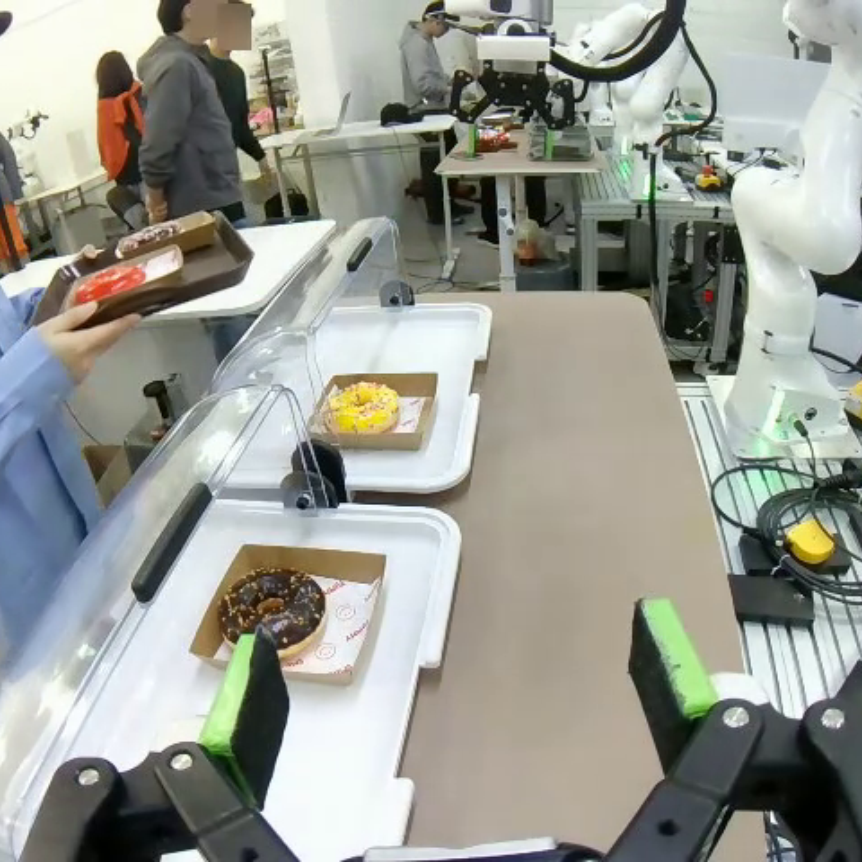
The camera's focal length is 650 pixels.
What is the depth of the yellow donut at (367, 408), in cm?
78.0
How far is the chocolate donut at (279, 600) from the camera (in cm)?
55.7
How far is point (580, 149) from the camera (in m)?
2.154
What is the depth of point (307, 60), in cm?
310.2
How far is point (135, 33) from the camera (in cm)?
363.6
